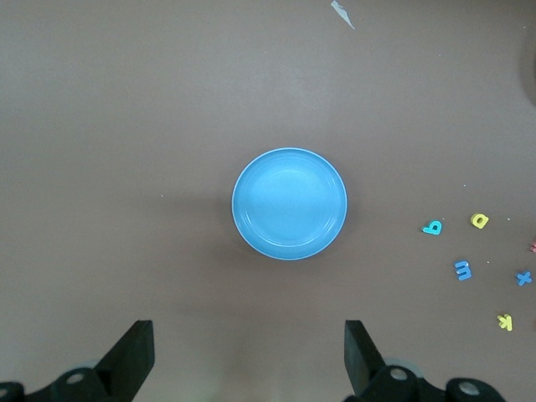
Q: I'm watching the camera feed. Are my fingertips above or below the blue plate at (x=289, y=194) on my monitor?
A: Below
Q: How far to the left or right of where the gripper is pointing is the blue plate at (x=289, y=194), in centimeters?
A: 4.2 right
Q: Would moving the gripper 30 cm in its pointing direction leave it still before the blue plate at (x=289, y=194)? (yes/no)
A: Yes
